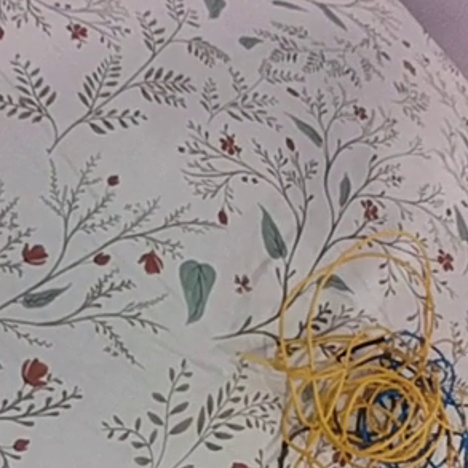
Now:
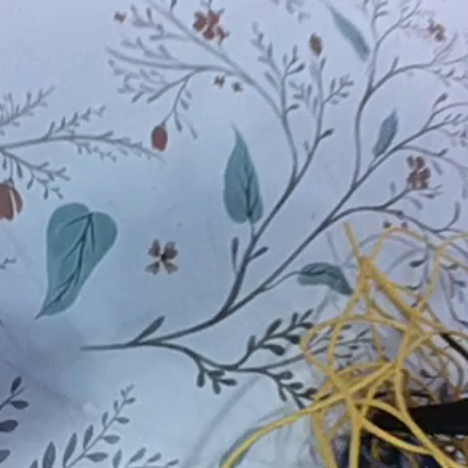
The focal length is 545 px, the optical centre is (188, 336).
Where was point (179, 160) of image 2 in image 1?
[236, 228]
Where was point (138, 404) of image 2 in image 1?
[250, 367]
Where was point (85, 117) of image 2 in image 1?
[181, 211]
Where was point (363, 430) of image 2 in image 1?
[377, 370]
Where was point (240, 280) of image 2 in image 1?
[285, 290]
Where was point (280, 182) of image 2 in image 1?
[292, 232]
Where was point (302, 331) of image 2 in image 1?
[327, 315]
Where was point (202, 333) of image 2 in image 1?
[273, 322]
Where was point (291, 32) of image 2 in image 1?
[275, 139]
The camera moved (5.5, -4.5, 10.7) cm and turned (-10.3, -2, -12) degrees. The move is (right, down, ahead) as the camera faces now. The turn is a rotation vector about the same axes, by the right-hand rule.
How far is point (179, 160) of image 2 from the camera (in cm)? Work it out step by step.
Match in image 1: (236, 228)
Lens distortion: too large to triangulate
Estimated depth ~ 16.3 cm
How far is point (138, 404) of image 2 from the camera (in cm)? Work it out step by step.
Match in image 1: (250, 367)
Lens distortion: small
With the camera's turn undone = (250, 367) rotated by (10.3, 2, 12) degrees = (272, 284)
Shift in x = 272 - 138 = 134 px
Pixels from centre = 272 - 188 = 84 px
Depth = (focal length * move right - pixels from centre * move ahead) / shift = (545 * 5.5 - 84 * 10.7) / 134 = (2997.5 - 898.8) / 134 = 2098.7 / 134 = 15.7 cm
